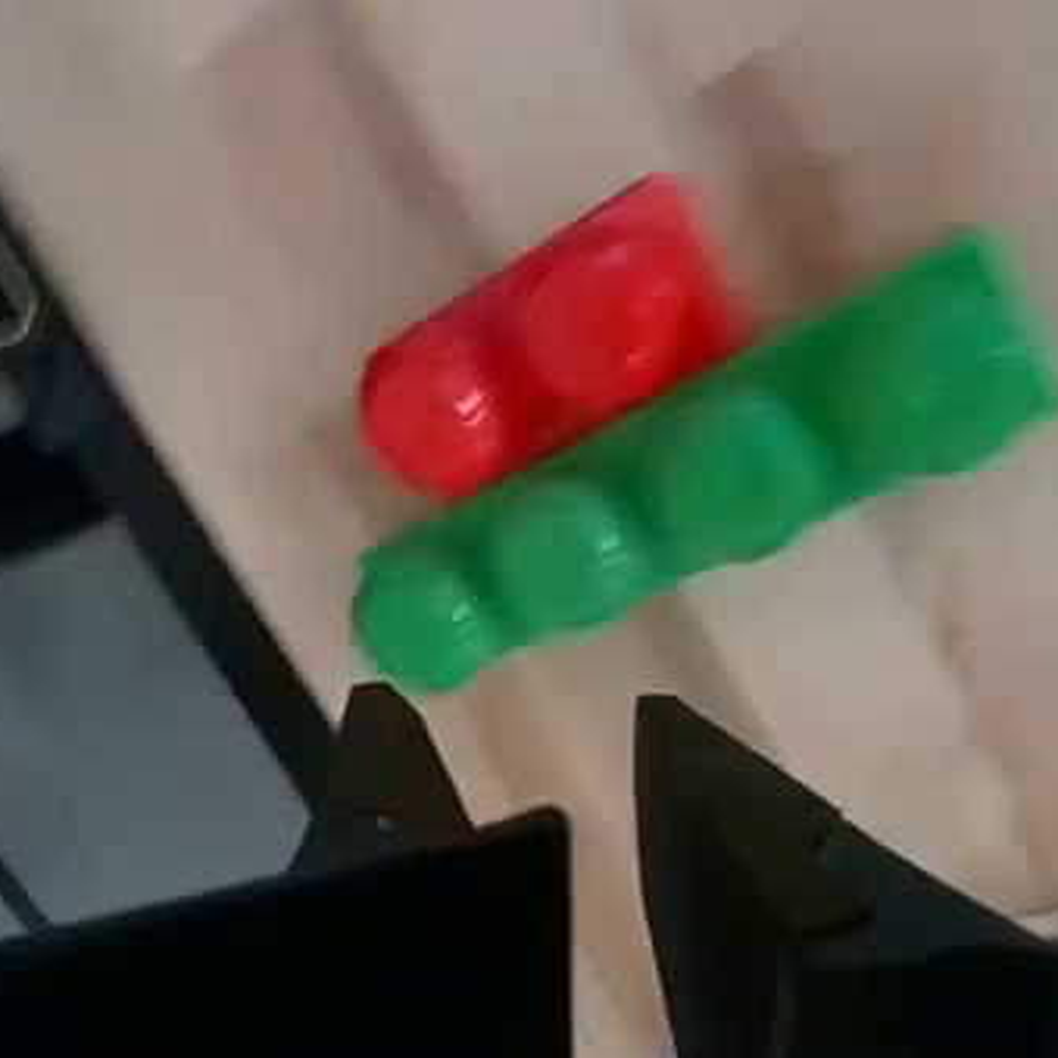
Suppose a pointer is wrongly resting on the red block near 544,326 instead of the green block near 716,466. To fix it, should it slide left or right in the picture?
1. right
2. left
1

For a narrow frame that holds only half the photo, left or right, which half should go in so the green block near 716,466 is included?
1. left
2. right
2

